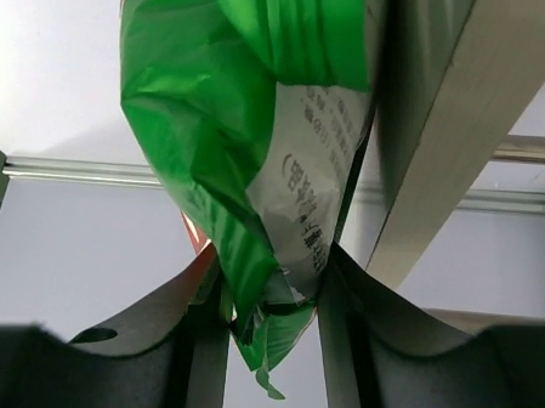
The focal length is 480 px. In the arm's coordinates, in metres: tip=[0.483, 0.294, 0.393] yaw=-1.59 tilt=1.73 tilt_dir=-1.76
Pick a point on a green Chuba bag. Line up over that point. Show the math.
Green Chuba bag: at (251, 43)
Going straight down, the gripper lands at: (386, 259)
Error right in the picture ≈ -0.038 m
Error up in the picture ≈ -0.083 m (as if seen from straight overhead; perspective puts the point's pixel above the landing spot)
Picture right, in the arm's axes = (cos(yaw), sin(yaw)) = (cos(-1.59), sin(-1.59)) = (-0.019, -1.000)
Picture up, in the arm's axes = (-sin(yaw), cos(yaw)) = (1.000, -0.019)
Move = error right · picture right + error up · picture up = -0.038 · (-0.019, -1.000) + (-0.083) · (1.000, -0.019) = (-0.082, 0.040) m
New position = tip + move = (0.483, 0.294) + (-0.082, 0.040) = (0.401, 0.334) m
Length of the move = √((-0.082)² + 0.040²) = 0.091 m
Lined up before moving (within 0.02 m)? 0.091 ≥ 0.02, so no
